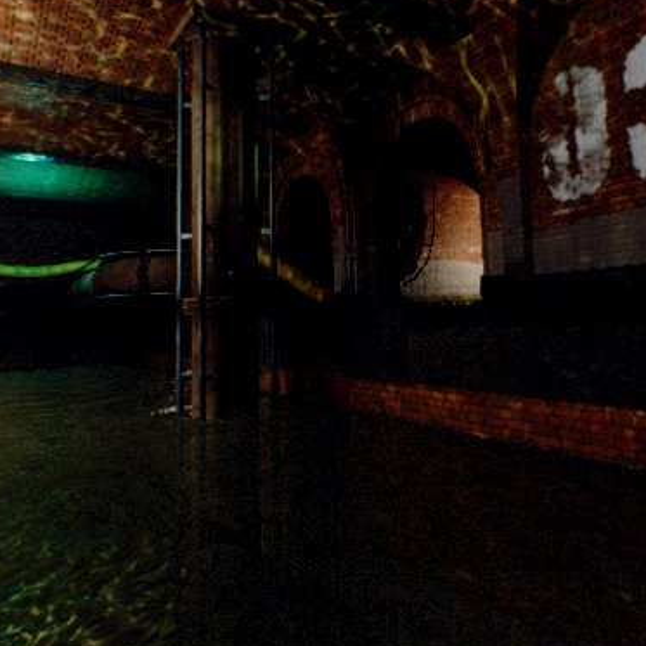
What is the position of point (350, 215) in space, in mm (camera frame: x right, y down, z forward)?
(683, -2479, 12368)

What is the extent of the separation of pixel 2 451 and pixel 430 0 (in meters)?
20.0

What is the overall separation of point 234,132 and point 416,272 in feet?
40.1

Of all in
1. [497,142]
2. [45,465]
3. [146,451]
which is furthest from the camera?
[45,465]

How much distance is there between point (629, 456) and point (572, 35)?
5.97m

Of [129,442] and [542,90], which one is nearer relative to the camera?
[542,90]

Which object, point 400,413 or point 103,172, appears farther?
point 103,172

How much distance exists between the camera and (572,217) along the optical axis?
742 centimetres

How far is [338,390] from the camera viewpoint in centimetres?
930

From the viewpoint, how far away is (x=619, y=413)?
4698mm

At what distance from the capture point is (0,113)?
12.3 meters

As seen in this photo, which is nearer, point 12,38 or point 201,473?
point 201,473

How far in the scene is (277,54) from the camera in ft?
30.7

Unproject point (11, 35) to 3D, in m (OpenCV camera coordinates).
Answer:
(-4.65, -4.40, 8.64)

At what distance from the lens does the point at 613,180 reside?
22.3ft

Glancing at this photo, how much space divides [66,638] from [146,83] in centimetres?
994

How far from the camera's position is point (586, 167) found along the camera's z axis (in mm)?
7161

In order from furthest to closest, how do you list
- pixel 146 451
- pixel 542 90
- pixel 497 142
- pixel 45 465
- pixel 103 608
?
pixel 45 465
pixel 146 451
pixel 103 608
pixel 497 142
pixel 542 90

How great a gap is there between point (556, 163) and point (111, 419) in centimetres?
1921

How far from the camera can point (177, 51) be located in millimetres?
9100

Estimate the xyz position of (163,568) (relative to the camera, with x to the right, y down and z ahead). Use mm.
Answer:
(-3159, 4982, 12890)

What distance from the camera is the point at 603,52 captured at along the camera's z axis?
22.2ft

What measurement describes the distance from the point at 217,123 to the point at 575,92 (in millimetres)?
5333
